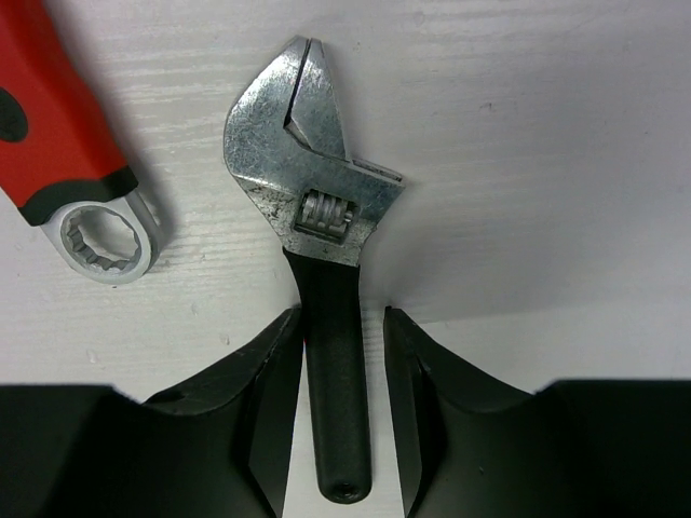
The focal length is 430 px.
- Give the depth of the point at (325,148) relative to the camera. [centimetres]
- Looking through the camera, the point at (325,148) is about 11.5 centimeters away.
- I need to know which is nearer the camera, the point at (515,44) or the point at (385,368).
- Between the point at (515,44) and the point at (385,368), the lens is nearest to the point at (515,44).
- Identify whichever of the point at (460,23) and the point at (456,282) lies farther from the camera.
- For the point at (460,23) versus the point at (456,282), the deeper object is the point at (456,282).
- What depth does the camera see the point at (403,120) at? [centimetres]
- The depth of the point at (403,120) is 11.6 centimeters.
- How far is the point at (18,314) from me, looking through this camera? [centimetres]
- From the lens, the point at (18,314) is about 15.0 centimeters away.
